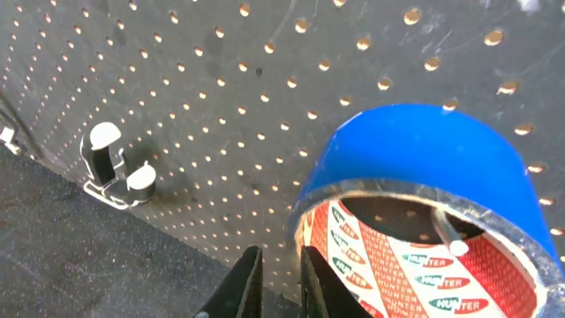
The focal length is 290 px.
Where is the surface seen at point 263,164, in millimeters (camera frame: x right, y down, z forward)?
(-11, 2, 183)

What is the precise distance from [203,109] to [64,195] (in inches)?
11.64

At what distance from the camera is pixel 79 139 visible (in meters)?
0.273

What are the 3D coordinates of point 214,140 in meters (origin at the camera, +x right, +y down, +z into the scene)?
(-0.043, -0.014, 0.189)

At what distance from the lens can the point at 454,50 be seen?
0.101m

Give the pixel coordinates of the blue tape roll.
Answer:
(425, 159)

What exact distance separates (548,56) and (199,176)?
0.204m

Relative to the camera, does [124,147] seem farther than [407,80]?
Yes

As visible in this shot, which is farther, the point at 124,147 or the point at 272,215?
the point at 124,147

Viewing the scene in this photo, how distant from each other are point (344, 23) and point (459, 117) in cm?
5.7

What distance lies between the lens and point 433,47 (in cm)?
10.3

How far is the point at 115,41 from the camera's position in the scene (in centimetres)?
16.9

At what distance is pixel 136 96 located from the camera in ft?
0.636

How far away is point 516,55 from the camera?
9.5 centimetres

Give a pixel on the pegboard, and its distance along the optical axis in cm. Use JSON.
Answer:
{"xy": [221, 106], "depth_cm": 16.7}

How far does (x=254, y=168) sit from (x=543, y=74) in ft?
0.472

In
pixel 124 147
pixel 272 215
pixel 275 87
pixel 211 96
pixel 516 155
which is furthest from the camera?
pixel 124 147

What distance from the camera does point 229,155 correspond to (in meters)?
0.191

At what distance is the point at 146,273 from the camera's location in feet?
0.992
